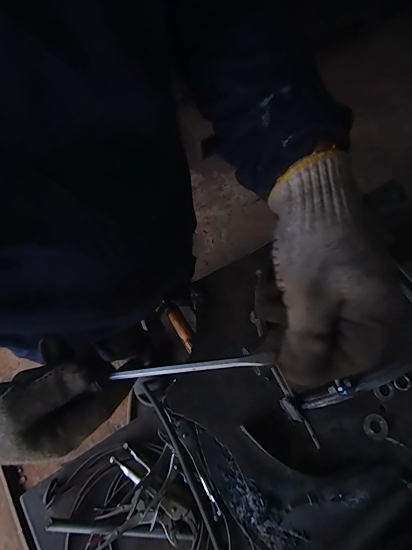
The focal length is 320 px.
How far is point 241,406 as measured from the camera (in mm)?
358

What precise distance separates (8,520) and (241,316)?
1141 millimetres

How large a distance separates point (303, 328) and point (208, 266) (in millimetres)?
1131

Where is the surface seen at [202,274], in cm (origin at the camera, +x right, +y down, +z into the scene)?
(-1.6, -0.1, 130.5)

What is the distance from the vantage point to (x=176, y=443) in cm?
54.1

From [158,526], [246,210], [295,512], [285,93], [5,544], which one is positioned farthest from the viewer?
[246,210]

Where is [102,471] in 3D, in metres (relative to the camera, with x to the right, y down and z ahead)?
(-0.191, 0.360, 0.595)

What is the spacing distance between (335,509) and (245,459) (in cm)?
10.3

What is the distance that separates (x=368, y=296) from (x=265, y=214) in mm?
1267

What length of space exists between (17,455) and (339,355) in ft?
0.829

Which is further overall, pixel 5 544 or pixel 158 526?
pixel 5 544

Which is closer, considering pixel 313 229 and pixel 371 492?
pixel 313 229

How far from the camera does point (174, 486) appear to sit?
0.575 m

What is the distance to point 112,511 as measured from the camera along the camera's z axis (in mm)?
564

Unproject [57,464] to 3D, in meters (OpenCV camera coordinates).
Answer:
(-0.495, 0.634, 1.084)

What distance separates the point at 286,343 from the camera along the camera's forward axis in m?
0.217

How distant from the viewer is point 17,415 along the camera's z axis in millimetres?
244

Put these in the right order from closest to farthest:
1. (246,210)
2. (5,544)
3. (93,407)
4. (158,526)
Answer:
(93,407)
(158,526)
(5,544)
(246,210)

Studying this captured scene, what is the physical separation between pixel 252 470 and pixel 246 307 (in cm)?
17.3

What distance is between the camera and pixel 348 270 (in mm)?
187

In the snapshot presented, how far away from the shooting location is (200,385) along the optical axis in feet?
1.173

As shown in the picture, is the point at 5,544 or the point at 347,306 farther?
the point at 5,544

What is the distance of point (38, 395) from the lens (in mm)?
248
